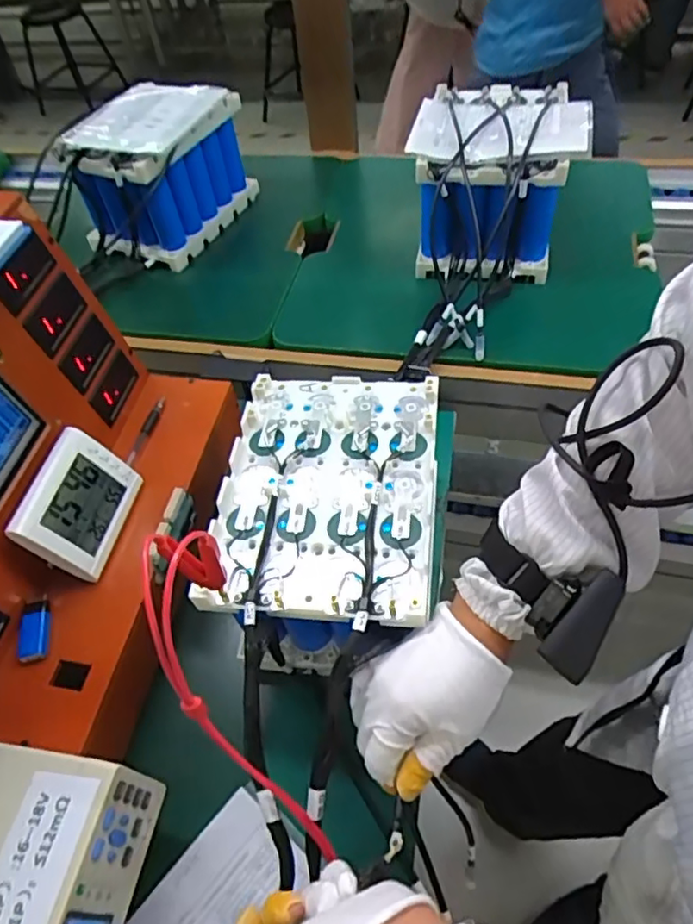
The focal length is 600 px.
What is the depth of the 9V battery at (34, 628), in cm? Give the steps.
Edge pixels: (35, 601), (32, 663)
Real size: about 5.3 cm
Size in the image = sqrt((35 - 32)^2 + (663 - 601)^2) = 62 px
Distance = focal length * real size / size in the image = 600 * 5.3 / 62 = 51.3 cm
